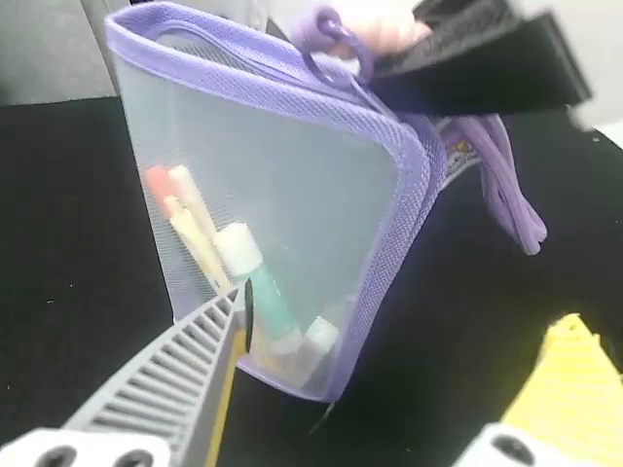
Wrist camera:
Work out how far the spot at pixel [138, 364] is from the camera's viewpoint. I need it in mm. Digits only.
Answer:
95
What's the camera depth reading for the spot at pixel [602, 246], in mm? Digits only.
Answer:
466
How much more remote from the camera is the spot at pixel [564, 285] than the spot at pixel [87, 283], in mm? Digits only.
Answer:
85
